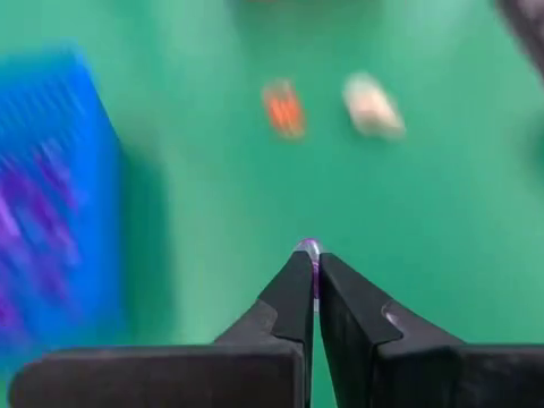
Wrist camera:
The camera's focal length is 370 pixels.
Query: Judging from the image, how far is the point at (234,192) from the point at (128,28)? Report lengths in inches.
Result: 6.8 in
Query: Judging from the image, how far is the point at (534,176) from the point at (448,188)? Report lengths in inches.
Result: 2.0 in
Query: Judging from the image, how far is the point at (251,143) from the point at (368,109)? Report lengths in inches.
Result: 3.1 in
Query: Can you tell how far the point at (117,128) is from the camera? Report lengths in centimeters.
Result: 24.5 cm
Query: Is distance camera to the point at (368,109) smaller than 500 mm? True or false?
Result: True
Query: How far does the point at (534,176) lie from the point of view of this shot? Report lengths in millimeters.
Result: 208 mm
